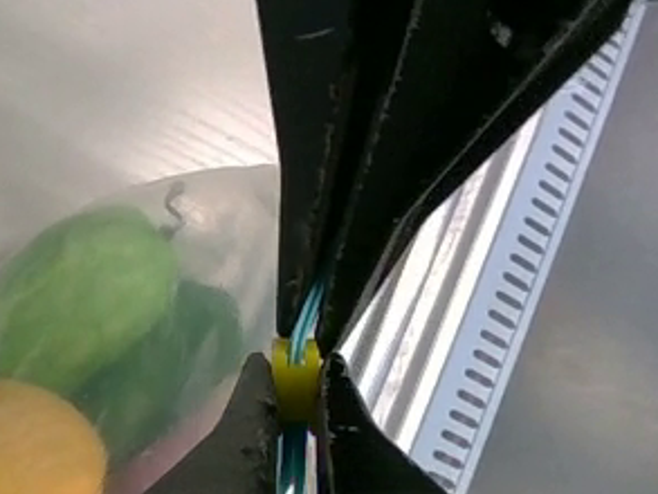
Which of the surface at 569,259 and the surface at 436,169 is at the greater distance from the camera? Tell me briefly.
Looks like the surface at 569,259.
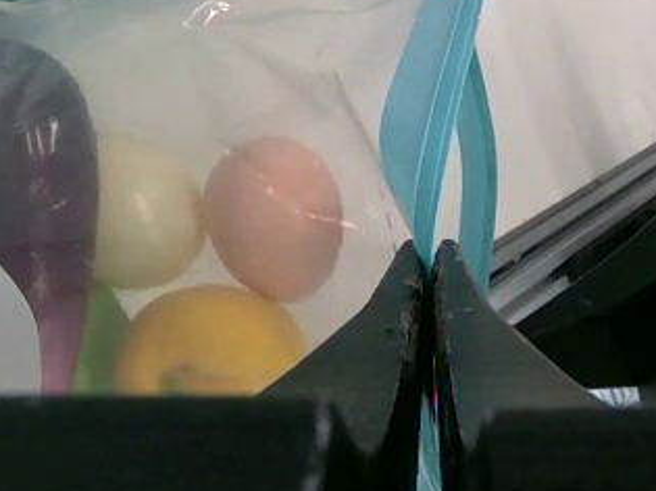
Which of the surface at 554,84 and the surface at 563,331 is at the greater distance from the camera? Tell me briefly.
Looks like the surface at 554,84.
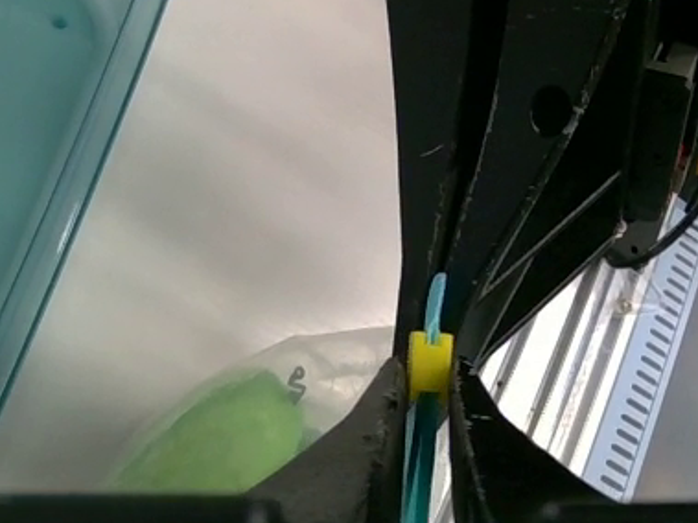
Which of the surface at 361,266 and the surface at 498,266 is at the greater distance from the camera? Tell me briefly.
Looks like the surface at 361,266.
